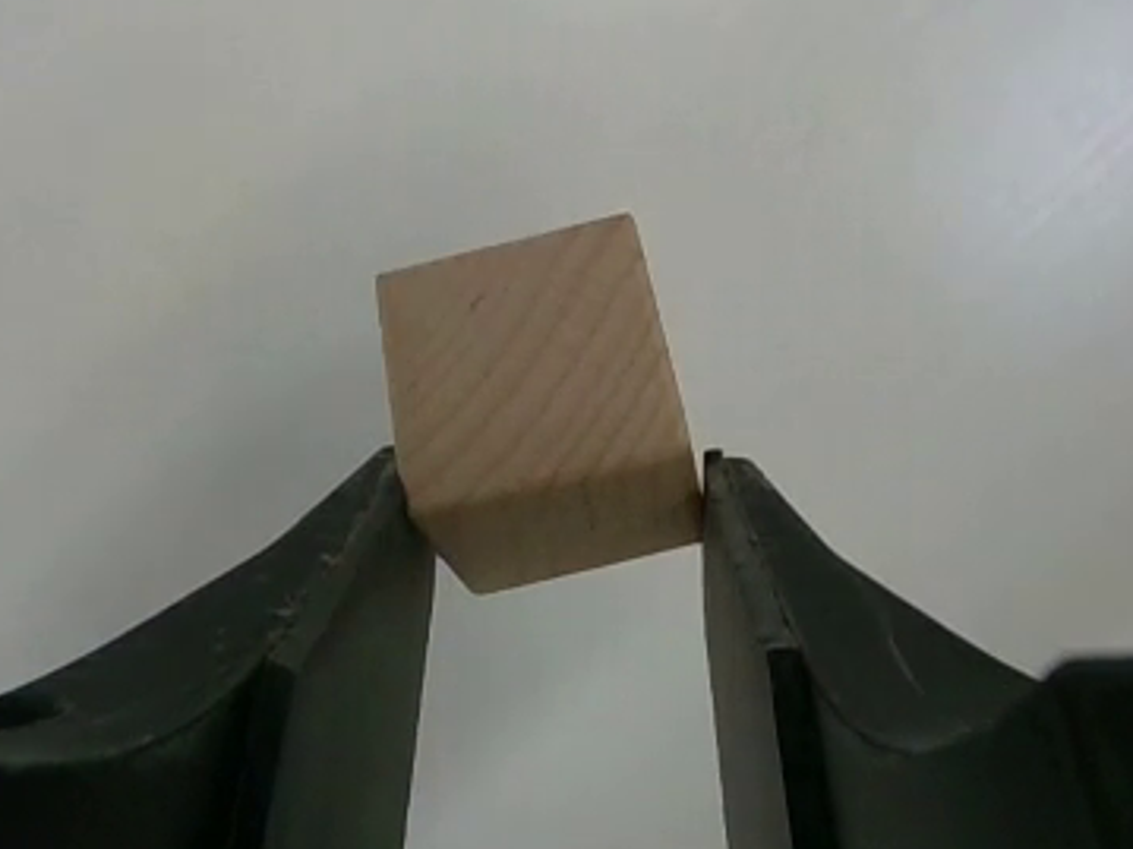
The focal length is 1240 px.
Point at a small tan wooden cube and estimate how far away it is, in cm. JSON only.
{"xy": [550, 468], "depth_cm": 12.2}
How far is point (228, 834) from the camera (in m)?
0.070
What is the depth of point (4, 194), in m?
0.271
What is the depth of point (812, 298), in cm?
29.3
